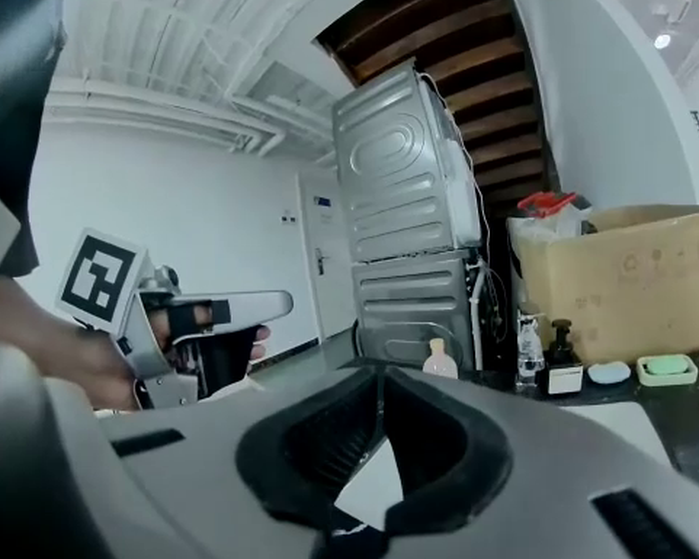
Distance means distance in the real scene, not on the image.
Q1. Calculate the distance from the point at column 320, row 254 to the point at column 452, row 82.
A1. ~2.20 m

Q2. How far back from the lens is the point at column 334, row 314?
A2. ~2.79 m

Q3. Could you check which is nearer to the camera, the point at column 452, row 82 or the point at column 320, row 254?
A3. the point at column 452, row 82

